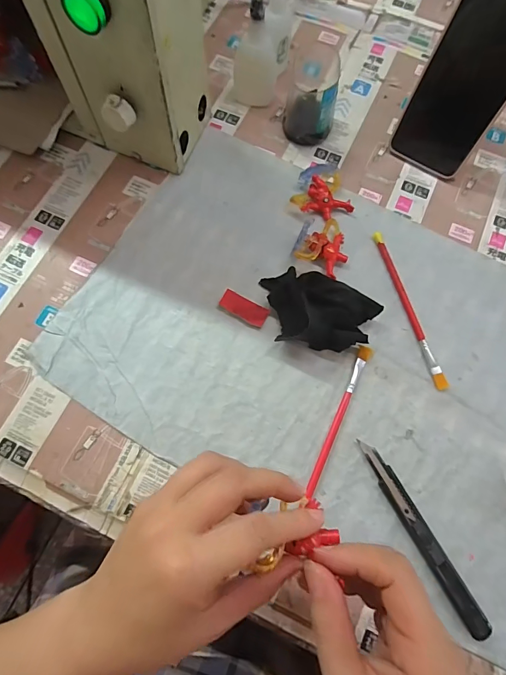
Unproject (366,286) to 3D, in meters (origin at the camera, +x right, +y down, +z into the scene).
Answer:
(0.105, -0.047, 0.349)

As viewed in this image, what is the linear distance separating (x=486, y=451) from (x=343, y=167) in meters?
0.296

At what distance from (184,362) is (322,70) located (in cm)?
37.1

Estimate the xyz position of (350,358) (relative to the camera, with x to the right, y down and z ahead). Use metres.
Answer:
(0.084, 0.018, 0.328)

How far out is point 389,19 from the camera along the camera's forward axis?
0.459 meters

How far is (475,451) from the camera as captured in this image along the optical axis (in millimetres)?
307

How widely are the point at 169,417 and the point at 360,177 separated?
0.994 feet

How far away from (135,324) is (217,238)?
0.112 meters

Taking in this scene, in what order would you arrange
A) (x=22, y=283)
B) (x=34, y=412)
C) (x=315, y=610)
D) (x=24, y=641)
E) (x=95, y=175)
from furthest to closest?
(x=95, y=175) → (x=22, y=283) → (x=34, y=412) → (x=24, y=641) → (x=315, y=610)

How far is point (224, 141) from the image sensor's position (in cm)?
39.8

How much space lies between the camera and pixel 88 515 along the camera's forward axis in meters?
0.289

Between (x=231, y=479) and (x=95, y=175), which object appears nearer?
(x=231, y=479)

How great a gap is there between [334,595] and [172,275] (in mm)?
269

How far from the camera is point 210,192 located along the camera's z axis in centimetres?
37.7

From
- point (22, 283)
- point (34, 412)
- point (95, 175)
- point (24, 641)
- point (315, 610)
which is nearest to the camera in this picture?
point (315, 610)

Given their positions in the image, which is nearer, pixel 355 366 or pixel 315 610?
pixel 315 610

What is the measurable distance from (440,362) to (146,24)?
33.8 centimetres

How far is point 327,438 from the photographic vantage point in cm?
30.5

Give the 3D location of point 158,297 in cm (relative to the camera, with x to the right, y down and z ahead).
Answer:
(-8.5, -3.6, 34.0)

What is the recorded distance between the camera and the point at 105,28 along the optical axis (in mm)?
263

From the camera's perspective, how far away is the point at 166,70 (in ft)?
0.959

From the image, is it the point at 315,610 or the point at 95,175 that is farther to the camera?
the point at 95,175

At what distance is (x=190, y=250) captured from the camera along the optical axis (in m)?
0.356
